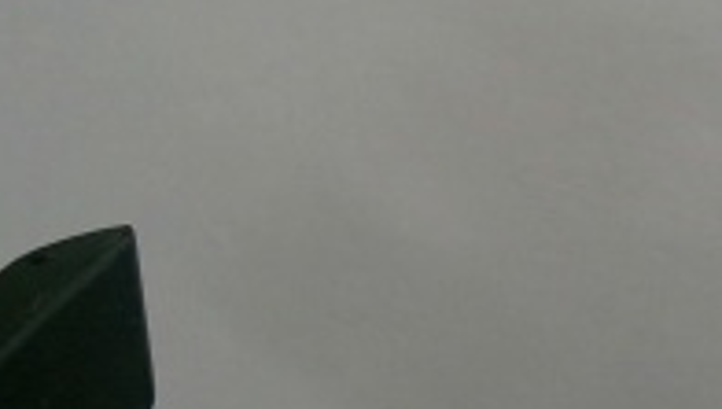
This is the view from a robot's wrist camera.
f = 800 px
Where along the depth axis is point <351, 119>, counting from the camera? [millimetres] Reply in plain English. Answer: 218 millimeters, roughly.
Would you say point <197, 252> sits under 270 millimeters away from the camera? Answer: yes
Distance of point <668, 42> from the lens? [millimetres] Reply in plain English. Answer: It's about 214 millimeters away.
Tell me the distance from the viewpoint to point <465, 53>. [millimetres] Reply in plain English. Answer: The camera is 223 millimeters from point <465, 53>.
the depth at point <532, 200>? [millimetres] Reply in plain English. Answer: Somewhere near 198 millimeters.
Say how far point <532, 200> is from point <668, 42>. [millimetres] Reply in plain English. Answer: Close to 63 millimeters.
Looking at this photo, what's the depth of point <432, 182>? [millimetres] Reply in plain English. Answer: Maybe 205 millimeters.
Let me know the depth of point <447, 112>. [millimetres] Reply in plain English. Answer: Point <447, 112> sits about 215 millimeters away.
